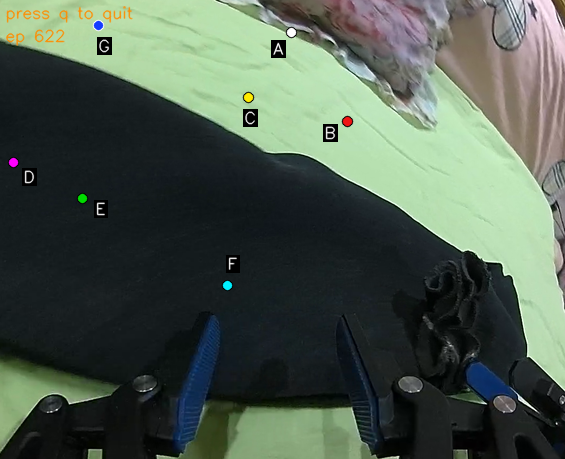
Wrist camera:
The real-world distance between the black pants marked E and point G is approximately 17.8cm.
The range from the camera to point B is 32.5cm.
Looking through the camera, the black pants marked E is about 12.6cm away.
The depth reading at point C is 25.6cm.
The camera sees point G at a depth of 19.6cm.
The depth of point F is 14.9cm.
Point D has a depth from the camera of 11.1cm.
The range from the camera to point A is 35.1cm.
